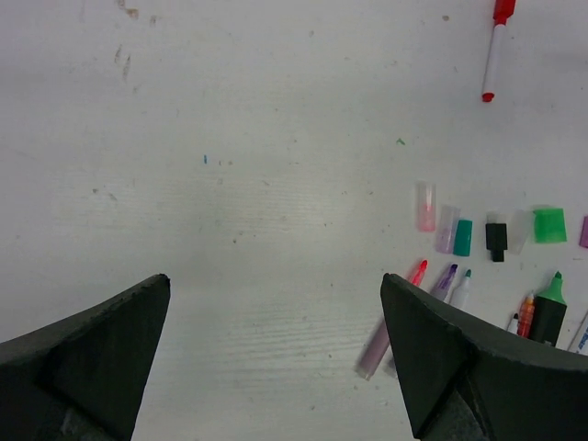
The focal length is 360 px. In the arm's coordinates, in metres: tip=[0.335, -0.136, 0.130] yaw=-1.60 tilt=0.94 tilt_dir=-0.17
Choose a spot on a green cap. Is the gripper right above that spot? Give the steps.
Green cap: pixel (549, 222)
Spot straight below the gripper: (254, 268)
Error right in the picture ≈ 0.262 m
Error up in the picture ≈ 0.041 m
Picture right, in the arm's axes = (cos(yaw), sin(yaw)) = (cos(-1.60), sin(-1.60)) = (-0.029, -1.000)
Picture up, in the arm's axes = (-sin(yaw), cos(yaw)) = (1.000, -0.029)
Move = error right * picture right + error up * picture up = 0.262 * (-0.029, -1.000) + 0.041 * (1.000, -0.029) = (0.033, -0.263) m
Goal = tip + move = (0.335, -0.136) + (0.033, -0.263) = (0.368, -0.399) m
Distance to move = sqrt(0.033^2 + (-0.263)^2) = 0.265 m
Lined up (within 0.02 m)? 0.265 >= 0.02, so no
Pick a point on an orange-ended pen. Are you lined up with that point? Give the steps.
Orange-ended pen: pixel (377, 348)
Spot straight below the gripper: (254, 268)
Error right in the picture ≈ 0.098 m
Error up in the picture ≈ -0.063 m
Picture right, in the arm's axes = (cos(yaw), sin(yaw)) = (cos(-1.60), sin(-1.60)) = (-0.029, -1.000)
Picture up, in the arm's axes = (-sin(yaw), cos(yaw)) = (1.000, -0.029)
Move = error right * picture right + error up * picture up = 0.098 * (-0.029, -1.000) + (-0.063) * (1.000, -0.029) = (-0.066, -0.096) m
Goal = tip + move = (0.335, -0.136) + (-0.066, -0.096) = (0.269, -0.232) m
Distance to move = sqrt((-0.066)^2 + (-0.096)^2) = 0.116 m
Lined up (within 0.02 m)? 0.116 >= 0.02, so no
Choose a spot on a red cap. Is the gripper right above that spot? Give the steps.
Red cap: pixel (503, 16)
Spot straight below the gripper: (254, 268)
Error right in the picture ≈ 0.219 m
Error up in the picture ≈ 0.228 m
Picture right, in the arm's axes = (cos(yaw), sin(yaw)) = (cos(-1.60), sin(-1.60)) = (-0.029, -1.000)
Picture up, in the arm's axes = (-sin(yaw), cos(yaw)) = (1.000, -0.029)
Move = error right * picture right + error up * picture up = 0.219 * (-0.029, -1.000) + 0.228 * (1.000, -0.029) = (0.222, -0.226) m
Goal = tip + move = (0.335, -0.136) + (0.222, -0.226) = (0.557, -0.362) m
Distance to move = sqrt(0.222^2 + (-0.226)^2) = 0.317 m
Lined up (within 0.02 m)? 0.317 >= 0.02, so no
